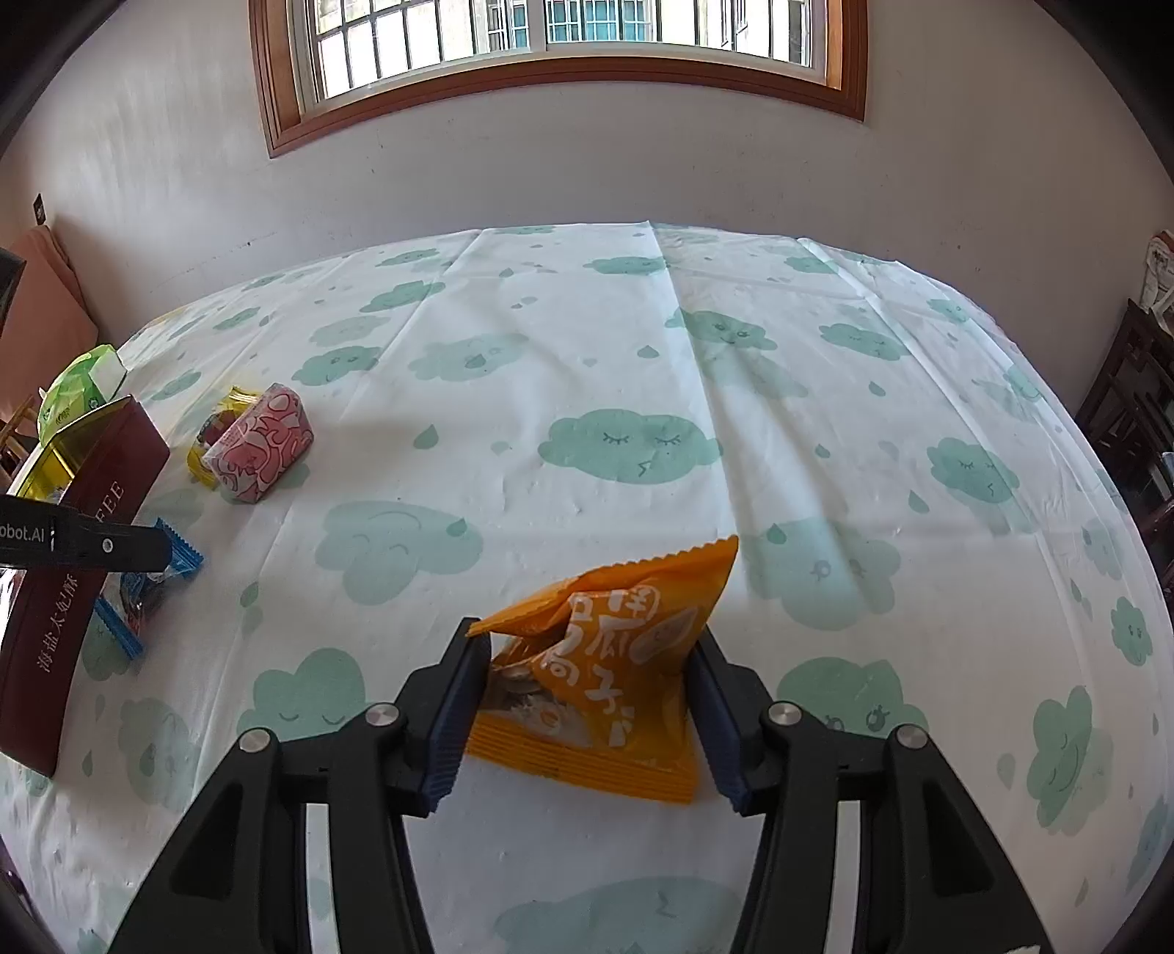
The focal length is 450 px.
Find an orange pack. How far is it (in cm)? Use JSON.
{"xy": [585, 697], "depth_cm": 9.1}
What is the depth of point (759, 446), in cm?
17.9
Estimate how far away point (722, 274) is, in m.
0.307
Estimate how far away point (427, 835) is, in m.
0.092
